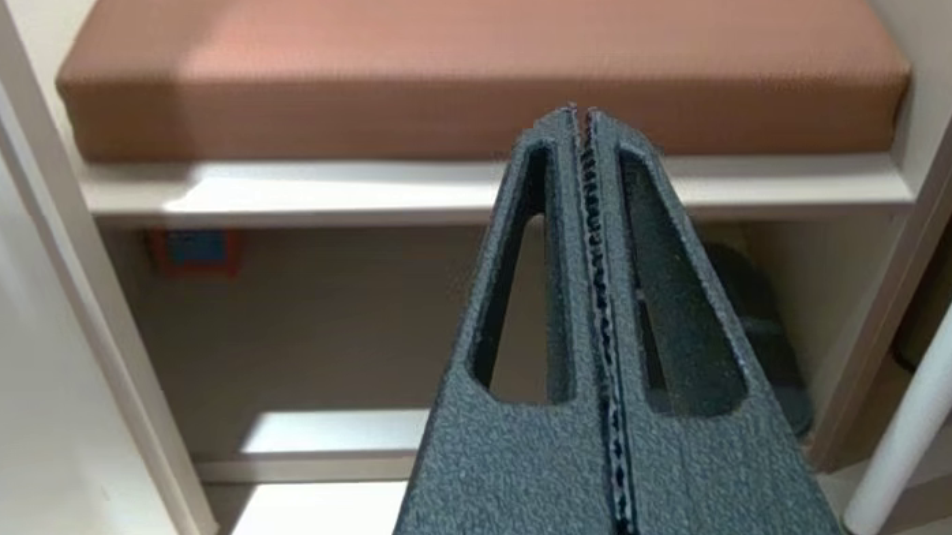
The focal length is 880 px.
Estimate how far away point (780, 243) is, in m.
1.035
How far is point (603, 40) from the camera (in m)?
0.723
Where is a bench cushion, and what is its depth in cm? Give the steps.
Position in the image: (364, 7)
Opposite edges: (93, 10), (865, 1)
Size in pixels = sqrt((865 - 93)^2 + (10 - 1)^2) = 772 px
Real size ≈ 66.9 cm
Distance from the camera = focal length * real size / size in pixels = 880 * 66.9 / 772 = 76.3 cm
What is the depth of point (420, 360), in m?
1.031
